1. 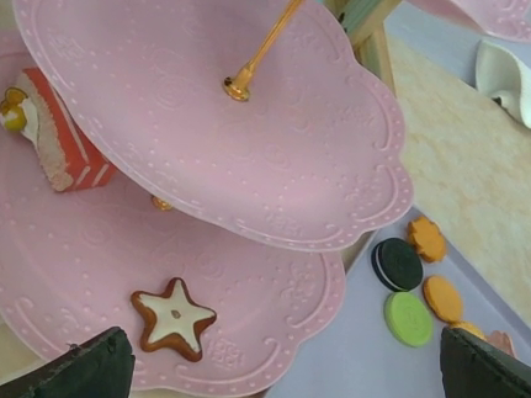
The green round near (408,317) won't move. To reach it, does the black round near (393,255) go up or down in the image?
down
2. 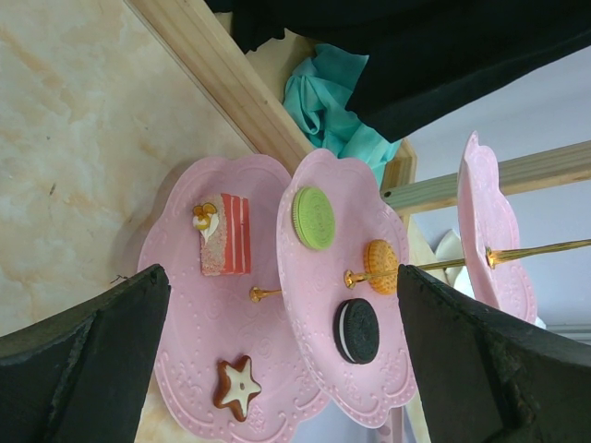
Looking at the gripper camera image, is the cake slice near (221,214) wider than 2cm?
yes
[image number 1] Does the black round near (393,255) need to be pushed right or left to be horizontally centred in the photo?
left
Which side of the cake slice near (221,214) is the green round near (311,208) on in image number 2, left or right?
right
